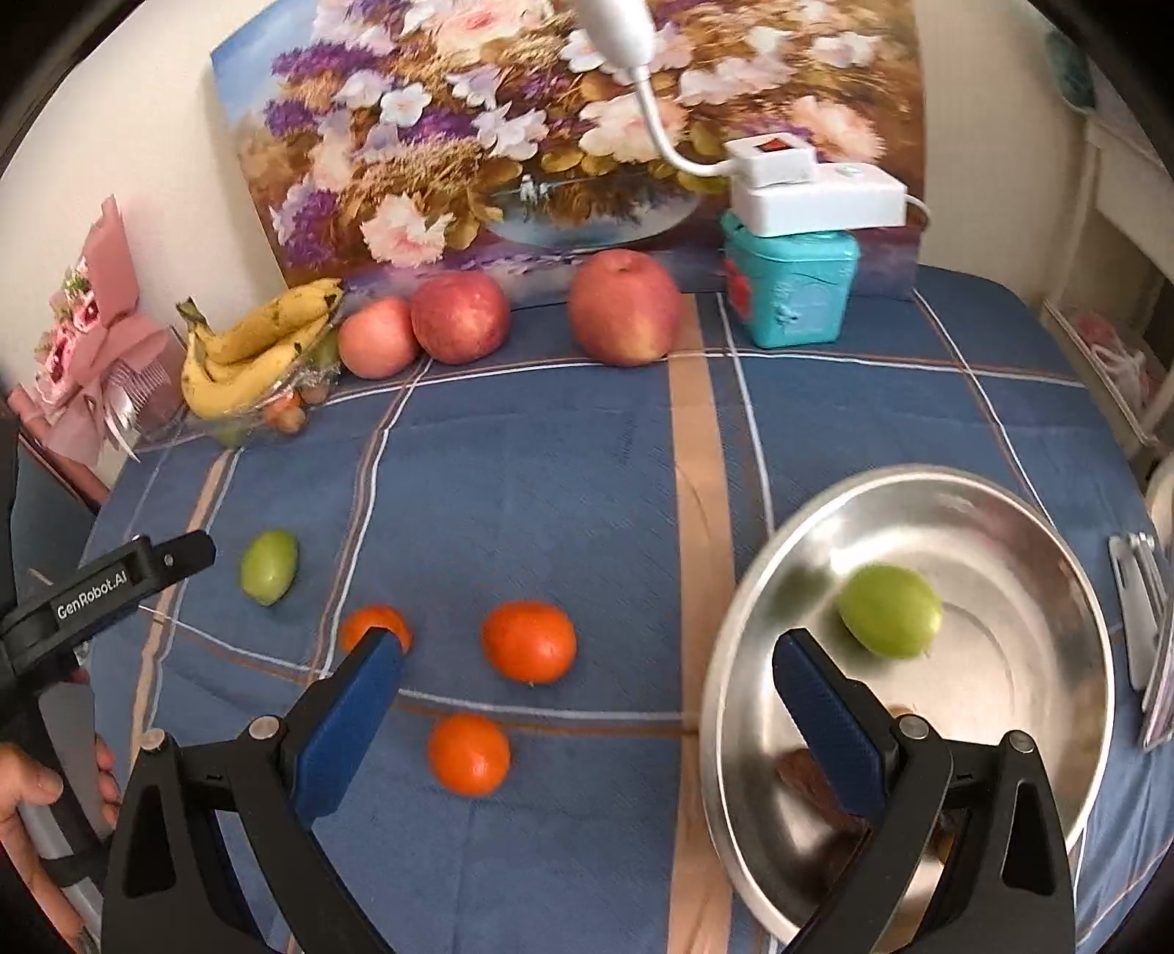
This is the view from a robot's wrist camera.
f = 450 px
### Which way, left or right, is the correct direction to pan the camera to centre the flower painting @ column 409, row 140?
left

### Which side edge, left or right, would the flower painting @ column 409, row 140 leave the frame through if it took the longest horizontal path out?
right

